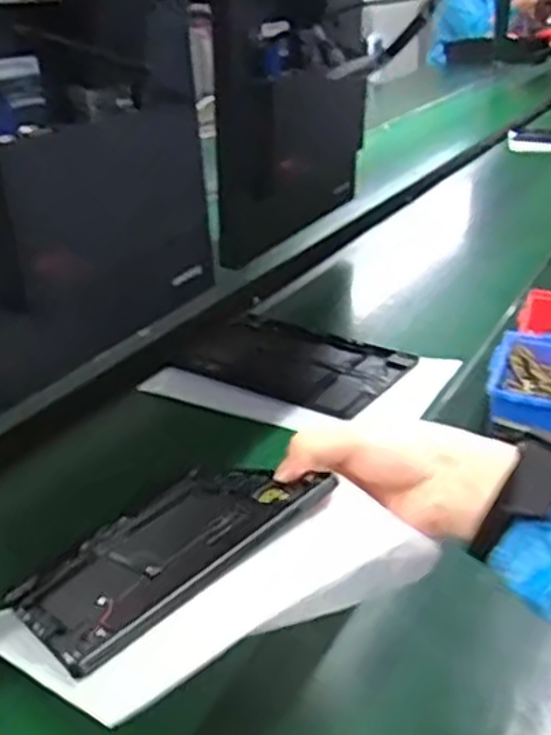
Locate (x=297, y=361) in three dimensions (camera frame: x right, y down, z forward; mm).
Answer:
(25, -7, 917)

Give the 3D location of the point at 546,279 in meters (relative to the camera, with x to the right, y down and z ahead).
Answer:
(0.354, -0.115, 1.075)

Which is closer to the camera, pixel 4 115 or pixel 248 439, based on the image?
pixel 4 115

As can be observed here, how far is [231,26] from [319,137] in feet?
0.691

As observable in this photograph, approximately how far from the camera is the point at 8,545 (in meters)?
0.751

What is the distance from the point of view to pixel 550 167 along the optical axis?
144.6 cm

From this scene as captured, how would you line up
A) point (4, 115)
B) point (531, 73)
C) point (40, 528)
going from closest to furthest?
1. point (4, 115)
2. point (40, 528)
3. point (531, 73)

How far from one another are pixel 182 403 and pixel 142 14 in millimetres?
373

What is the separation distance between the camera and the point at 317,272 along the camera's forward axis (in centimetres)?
124.4

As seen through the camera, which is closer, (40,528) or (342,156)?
(40,528)

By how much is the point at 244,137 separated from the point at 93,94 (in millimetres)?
277

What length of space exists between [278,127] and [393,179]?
2.892 feet

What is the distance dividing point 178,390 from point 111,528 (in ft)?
0.948

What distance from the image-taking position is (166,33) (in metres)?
0.802

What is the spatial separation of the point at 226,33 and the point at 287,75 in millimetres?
116

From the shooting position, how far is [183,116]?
87.0 cm

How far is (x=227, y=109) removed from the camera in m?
0.957

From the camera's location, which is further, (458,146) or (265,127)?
(458,146)

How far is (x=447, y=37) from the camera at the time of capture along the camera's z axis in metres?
2.374

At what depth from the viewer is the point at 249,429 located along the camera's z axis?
811 millimetres

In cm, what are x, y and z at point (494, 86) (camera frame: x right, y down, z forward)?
(58.2, -74.7, 219.0)

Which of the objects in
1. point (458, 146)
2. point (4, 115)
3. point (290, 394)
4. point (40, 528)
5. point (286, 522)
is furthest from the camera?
point (458, 146)

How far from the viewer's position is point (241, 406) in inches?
33.09
